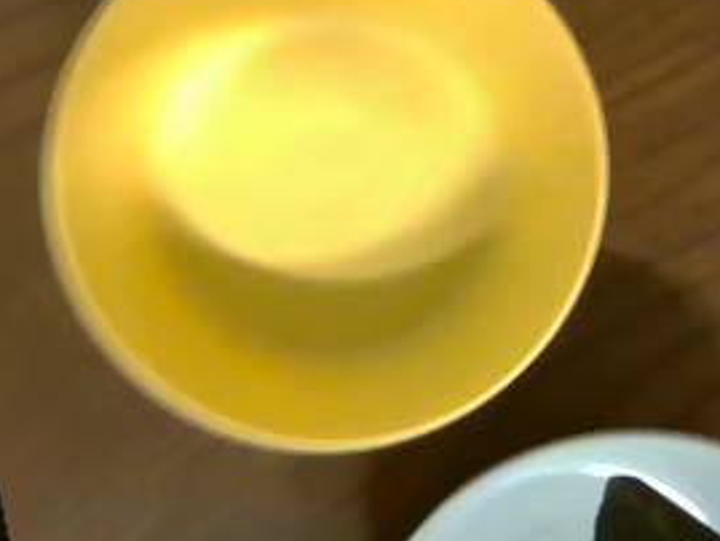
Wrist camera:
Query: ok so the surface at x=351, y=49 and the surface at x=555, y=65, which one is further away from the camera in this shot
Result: The surface at x=351, y=49
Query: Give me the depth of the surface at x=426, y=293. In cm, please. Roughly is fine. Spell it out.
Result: Twenty-three centimetres
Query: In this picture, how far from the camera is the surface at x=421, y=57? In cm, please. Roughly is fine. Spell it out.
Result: Twenty-three centimetres
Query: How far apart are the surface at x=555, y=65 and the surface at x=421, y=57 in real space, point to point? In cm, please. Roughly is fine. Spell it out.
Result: Four centimetres
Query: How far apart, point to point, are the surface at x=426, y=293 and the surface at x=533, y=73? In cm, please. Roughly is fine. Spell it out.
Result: Six centimetres
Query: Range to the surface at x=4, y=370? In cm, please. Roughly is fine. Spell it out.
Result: Twenty-three centimetres
